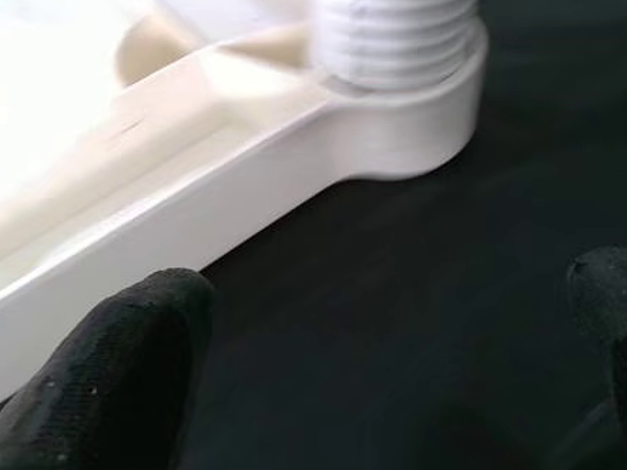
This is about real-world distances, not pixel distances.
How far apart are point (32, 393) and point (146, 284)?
2.8 centimetres

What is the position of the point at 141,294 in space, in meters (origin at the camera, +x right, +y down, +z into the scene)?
(-0.025, 0.009, 0.085)

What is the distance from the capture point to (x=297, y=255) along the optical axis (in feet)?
0.686

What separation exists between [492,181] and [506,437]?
0.305 ft

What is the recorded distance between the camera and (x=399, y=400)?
0.174m

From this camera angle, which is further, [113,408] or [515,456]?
[515,456]

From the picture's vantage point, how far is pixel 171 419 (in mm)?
79

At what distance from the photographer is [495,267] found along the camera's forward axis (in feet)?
0.634

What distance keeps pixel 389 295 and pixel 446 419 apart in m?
0.044

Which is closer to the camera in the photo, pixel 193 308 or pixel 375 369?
pixel 193 308

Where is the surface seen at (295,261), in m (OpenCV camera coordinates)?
(-0.007, 0.010, 0.208)

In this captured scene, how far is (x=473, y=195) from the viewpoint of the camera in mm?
210

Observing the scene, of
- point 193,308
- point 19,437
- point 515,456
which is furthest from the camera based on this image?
point 515,456

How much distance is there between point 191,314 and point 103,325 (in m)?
0.016

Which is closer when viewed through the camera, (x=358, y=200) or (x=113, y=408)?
(x=113, y=408)

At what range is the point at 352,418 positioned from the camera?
0.174m

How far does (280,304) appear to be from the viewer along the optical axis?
0.651ft

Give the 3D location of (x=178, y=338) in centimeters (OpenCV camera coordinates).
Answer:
(-1.9, 1.5, 8.2)

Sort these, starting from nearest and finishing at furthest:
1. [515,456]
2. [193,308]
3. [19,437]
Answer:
[19,437] < [193,308] < [515,456]

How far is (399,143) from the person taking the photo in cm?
21.4

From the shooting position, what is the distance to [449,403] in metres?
0.172

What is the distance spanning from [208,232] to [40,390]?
14.2cm

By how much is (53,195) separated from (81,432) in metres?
0.176
